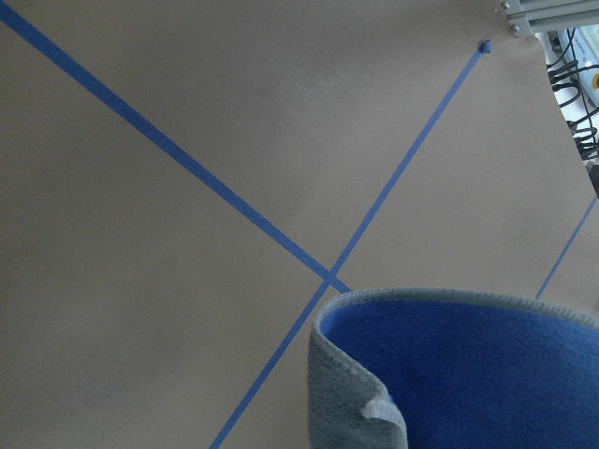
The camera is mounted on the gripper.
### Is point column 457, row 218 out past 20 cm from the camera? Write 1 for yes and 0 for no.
1

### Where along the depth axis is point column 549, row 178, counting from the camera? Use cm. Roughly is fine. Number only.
65

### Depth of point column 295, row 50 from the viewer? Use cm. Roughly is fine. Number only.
38

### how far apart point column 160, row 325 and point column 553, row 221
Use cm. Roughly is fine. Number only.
61

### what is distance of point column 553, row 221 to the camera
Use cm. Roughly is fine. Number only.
68

